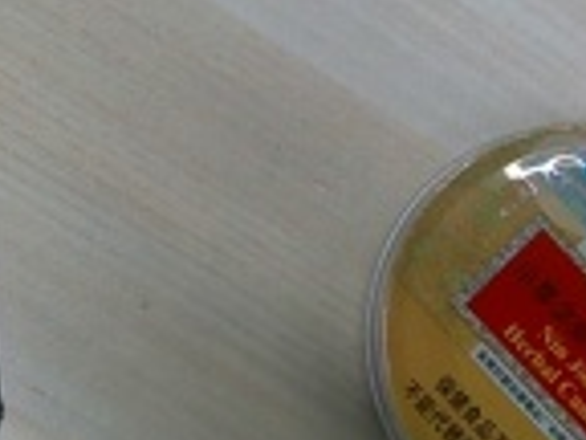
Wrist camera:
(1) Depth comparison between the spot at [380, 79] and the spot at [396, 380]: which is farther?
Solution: spot at [380, 79]
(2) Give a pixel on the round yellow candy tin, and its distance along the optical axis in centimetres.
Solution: [575, 340], 14 cm
